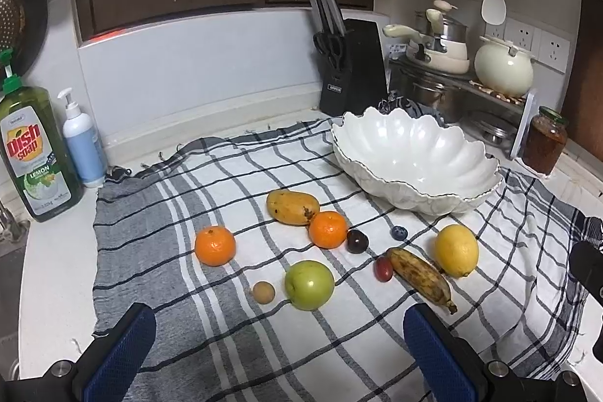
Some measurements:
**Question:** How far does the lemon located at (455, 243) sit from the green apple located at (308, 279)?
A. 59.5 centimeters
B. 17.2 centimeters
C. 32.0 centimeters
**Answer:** B. 17.2 centimeters

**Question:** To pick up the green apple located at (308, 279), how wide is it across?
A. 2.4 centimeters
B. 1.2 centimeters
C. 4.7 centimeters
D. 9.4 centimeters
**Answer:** C. 4.7 centimeters

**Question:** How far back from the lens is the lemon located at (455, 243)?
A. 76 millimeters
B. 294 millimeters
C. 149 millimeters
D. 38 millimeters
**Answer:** B. 294 millimeters

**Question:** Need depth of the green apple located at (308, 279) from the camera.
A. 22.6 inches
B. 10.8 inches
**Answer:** B. 10.8 inches

